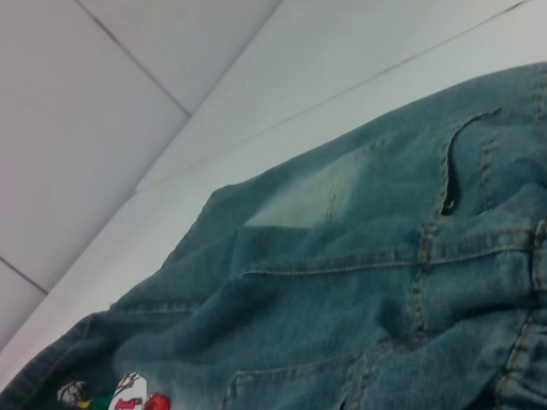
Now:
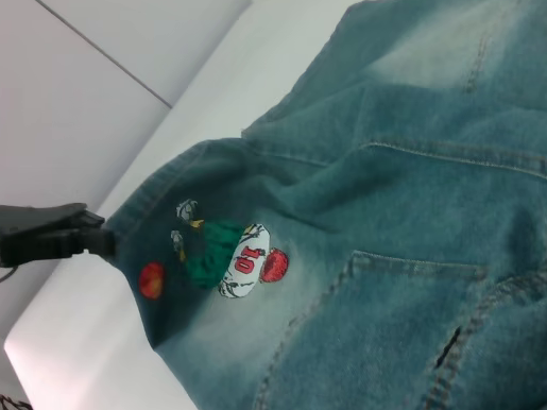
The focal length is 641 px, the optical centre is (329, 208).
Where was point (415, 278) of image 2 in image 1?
[298, 380]
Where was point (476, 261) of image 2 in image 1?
[351, 349]
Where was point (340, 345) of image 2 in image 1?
out of view
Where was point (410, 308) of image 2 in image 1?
[295, 406]
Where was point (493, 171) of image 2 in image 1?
[356, 274]
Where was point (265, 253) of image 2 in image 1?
[142, 401]
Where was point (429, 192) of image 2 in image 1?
[304, 306]
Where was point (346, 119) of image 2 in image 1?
[222, 262]
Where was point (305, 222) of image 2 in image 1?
[185, 362]
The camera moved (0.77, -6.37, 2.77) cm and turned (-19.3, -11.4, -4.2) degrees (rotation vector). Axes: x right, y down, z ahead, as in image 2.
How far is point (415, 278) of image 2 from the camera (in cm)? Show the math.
Same point in image 1: (298, 380)
Lens distortion: small
Without the rotation = (298, 380) rotated by (19.3, 11.4, 4.2) degrees = (422, 162)
Shift in y = 162 − 278 = -116 px
Pixels from centre = 162 − 208 = -46 px
Depth = (focal length × move down − pixels from centre × move ahead) ÷ shift = (641 × (-6.37) − (-46) × 2.77) ÷ (-116) = (-4083.17 − (-127.42)) ÷ (-116) = -3955.75 ÷ (-116) = 34.1 cm
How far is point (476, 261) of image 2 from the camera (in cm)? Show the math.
Same point in image 1: (351, 349)
Lens distortion: small
Without the rotation = (351, 349) rotated by (19.3, 11.4, 4.2) degrees = (478, 137)
Shift in y = 137 − 261 = -124 px
Pixels from centre = 137 − 208 = -71 px
Depth = (focal length × move down − pixels from centre × move ahead) ÷ shift = (641 × (-6.37) − (-71) × 2.77) ÷ (-124) = (-4083.17 − (-196.67)) ÷ (-124) = -3886.5 ÷ (-124) = 31.3 cm
